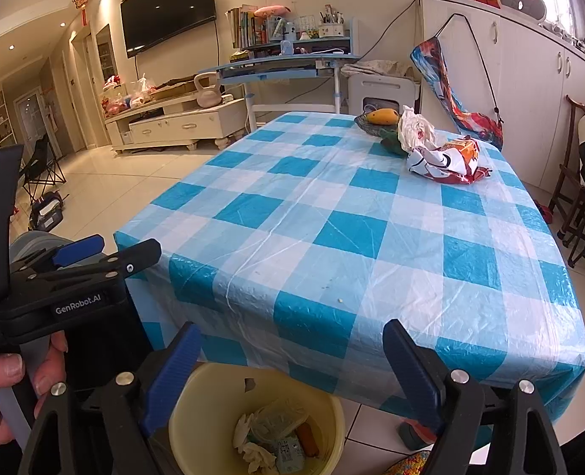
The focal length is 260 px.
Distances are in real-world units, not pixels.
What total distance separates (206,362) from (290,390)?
7.06 inches

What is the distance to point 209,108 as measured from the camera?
153.8 cm

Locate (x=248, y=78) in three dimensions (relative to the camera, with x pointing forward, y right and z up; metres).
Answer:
(1.188, -0.233, 0.849)

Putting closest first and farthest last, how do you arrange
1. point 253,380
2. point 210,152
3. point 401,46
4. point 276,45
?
point 253,380 < point 401,46 < point 276,45 < point 210,152

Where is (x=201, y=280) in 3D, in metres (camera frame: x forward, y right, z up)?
(0.202, -0.074, -0.035)

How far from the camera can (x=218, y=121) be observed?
1.53 meters

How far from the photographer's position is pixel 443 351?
134mm

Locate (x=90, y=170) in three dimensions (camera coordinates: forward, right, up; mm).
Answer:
(2117, -2172, 775)

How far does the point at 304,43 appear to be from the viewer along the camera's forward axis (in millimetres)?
1270

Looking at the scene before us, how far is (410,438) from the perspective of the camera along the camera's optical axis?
0.36 metres

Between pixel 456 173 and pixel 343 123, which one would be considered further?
pixel 343 123

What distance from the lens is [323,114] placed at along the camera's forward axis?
559mm

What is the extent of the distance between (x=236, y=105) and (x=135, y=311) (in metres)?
1.65

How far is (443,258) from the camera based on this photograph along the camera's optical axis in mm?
193

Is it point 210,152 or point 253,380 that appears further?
point 210,152

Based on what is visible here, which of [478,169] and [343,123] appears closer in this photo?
[478,169]

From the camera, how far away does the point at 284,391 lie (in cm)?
40.7

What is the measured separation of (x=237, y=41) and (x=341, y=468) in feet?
6.57

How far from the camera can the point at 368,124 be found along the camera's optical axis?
1.567ft

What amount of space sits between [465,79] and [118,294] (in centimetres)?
145.6

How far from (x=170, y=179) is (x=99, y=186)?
84.1 centimetres

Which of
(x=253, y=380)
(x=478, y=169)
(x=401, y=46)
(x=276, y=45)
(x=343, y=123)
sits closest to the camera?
(x=478, y=169)

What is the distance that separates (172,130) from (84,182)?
3.525 feet
